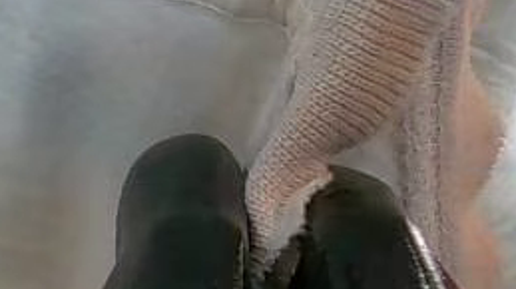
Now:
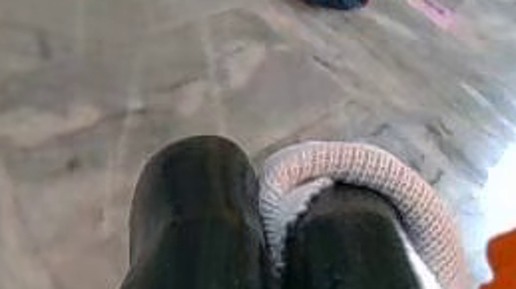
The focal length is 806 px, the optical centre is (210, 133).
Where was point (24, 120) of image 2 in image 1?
hidden
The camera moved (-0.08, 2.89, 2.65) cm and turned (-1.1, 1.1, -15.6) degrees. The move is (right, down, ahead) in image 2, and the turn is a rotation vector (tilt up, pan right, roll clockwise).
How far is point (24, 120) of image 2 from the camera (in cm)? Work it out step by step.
Match in image 1: hidden, so can't triangulate
Depth ≈ 119.7 cm
